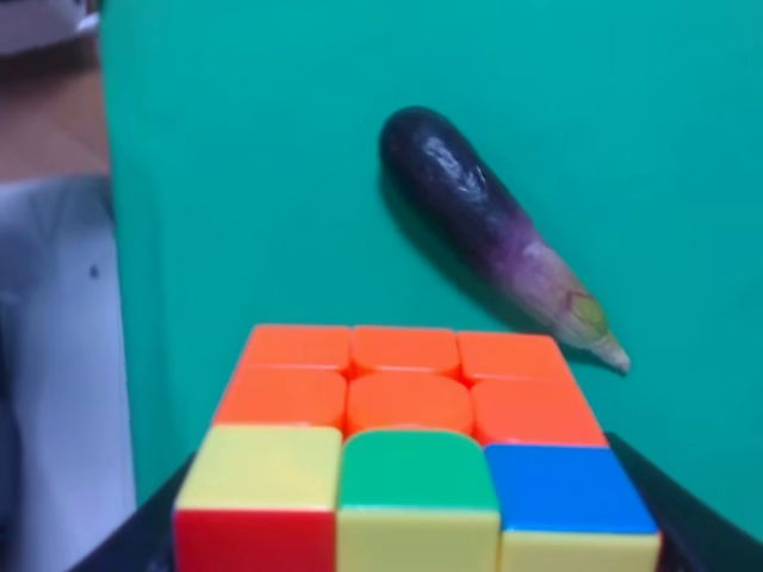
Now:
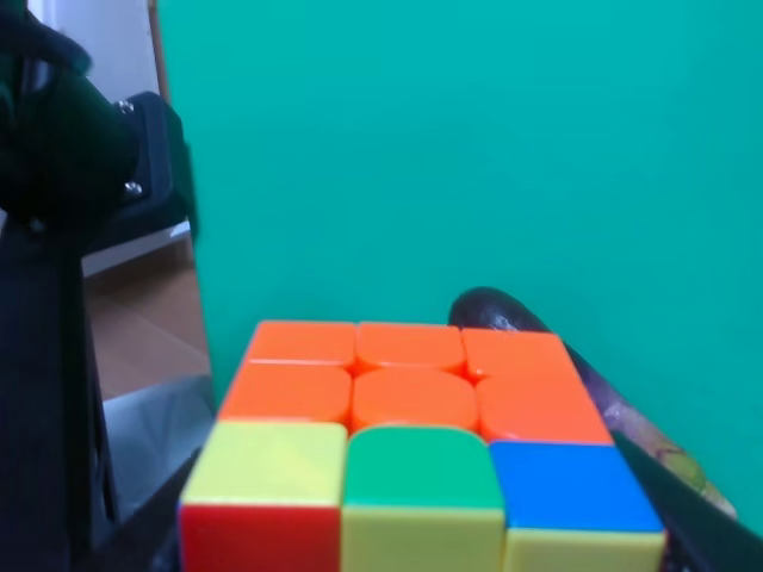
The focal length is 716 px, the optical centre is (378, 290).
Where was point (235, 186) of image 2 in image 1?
out of view
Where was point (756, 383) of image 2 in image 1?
[675, 243]
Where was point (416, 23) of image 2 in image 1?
out of view
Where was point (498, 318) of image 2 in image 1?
[434, 141]
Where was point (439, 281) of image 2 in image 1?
[376, 95]
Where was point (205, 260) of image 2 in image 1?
[113, 30]
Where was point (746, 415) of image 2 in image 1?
[659, 272]
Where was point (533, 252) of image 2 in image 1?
[481, 78]
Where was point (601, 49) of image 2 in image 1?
out of view
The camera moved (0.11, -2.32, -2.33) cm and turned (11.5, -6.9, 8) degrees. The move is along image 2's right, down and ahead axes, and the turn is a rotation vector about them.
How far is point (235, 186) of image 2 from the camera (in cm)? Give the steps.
In image 1: out of view, so can't triangulate
Depth by eye ≈ 49.9 cm
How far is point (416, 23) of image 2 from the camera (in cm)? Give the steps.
In image 1: out of view, so can't triangulate
Depth by eye ≈ 50.2 cm
